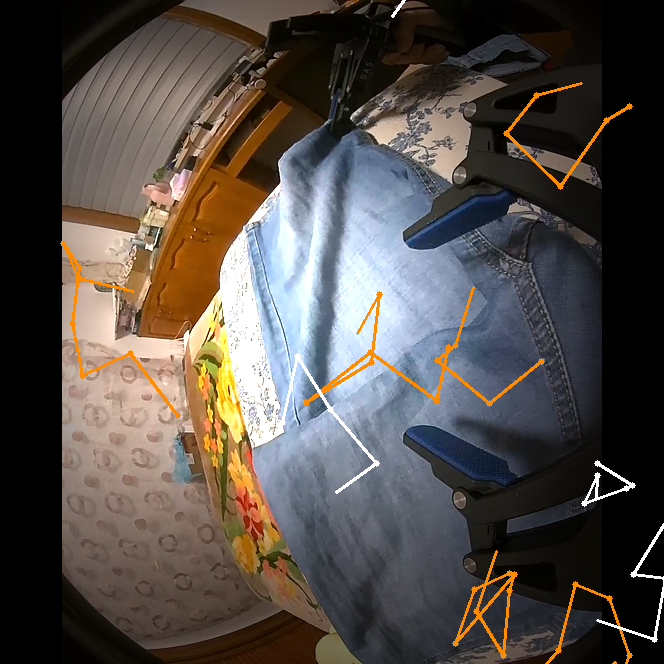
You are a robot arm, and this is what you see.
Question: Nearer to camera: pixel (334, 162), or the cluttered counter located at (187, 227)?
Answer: pixel (334, 162)

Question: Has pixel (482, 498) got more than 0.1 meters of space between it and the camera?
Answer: no

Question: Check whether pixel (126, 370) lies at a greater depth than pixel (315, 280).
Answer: yes

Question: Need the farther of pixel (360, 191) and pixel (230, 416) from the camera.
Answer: pixel (230, 416)

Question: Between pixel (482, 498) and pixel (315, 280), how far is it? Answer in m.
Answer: roughly 0.201 meters

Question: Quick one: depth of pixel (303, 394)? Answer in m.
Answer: roughly 0.207 meters

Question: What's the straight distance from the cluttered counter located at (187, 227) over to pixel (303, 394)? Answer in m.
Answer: roughly 1.373 meters

